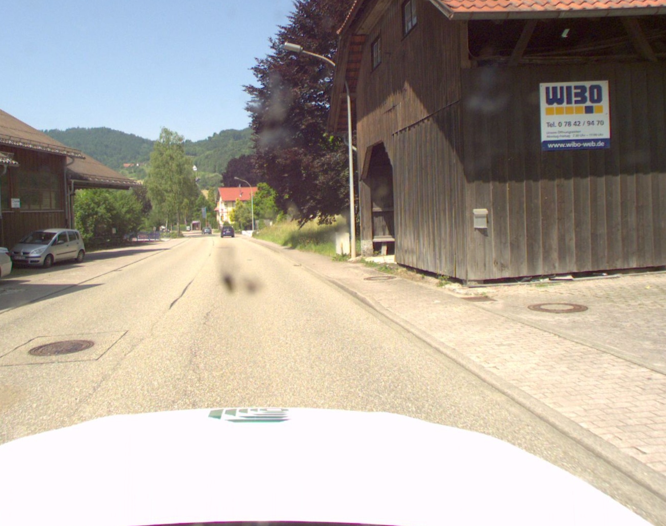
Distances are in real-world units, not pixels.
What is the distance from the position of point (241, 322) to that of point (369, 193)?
36.4 ft

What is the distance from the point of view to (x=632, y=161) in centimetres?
1042

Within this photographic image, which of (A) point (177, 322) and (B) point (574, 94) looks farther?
(B) point (574, 94)

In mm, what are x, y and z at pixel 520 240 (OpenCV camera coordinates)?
(3414, -477, 10209)

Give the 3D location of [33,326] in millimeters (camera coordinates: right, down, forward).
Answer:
(-4845, 1038, 7330)

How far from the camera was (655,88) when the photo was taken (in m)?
10.4

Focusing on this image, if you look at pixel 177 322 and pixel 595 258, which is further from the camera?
pixel 595 258

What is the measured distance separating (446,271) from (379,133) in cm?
579

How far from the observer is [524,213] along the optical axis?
33.2 feet

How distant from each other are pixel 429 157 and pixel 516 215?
2319mm

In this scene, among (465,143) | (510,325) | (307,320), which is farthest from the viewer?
(465,143)

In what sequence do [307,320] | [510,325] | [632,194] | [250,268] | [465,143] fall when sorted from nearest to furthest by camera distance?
1. [510,325]
2. [307,320]
3. [465,143]
4. [632,194]
5. [250,268]

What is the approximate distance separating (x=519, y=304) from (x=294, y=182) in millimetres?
16518

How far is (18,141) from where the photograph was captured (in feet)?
62.4

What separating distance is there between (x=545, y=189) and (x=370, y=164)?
8242 mm

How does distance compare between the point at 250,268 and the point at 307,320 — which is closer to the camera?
the point at 307,320

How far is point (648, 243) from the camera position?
10636 mm

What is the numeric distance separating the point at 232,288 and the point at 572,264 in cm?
690

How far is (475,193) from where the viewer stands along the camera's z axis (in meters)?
9.91

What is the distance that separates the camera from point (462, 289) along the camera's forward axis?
9.87m

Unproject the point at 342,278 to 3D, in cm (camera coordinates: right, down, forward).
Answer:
(13, 36, 1274)

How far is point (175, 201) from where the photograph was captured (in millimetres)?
72532

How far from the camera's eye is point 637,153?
10403 millimetres
